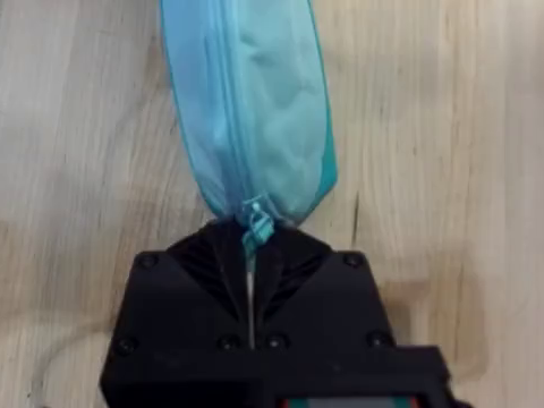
<question>Estimate, in the real 3D scene, the distance from pixel (536,280) to pixel (472,76). Measure in inches.</question>
<answer>Roughly 5.2 inches in a straight line.</answer>
<question>Estimate, in the real 3D scene, the distance from pixel (57,277) to pixel (457,23). Measure in inches.</question>
<answer>Roughly 11.5 inches in a straight line.</answer>
<question>Estimate, in the real 3D scene, the distance from pixel (341,108) to pixel (246,152). Measure in inches.</question>
<answer>Roughly 4.1 inches in a straight line.</answer>
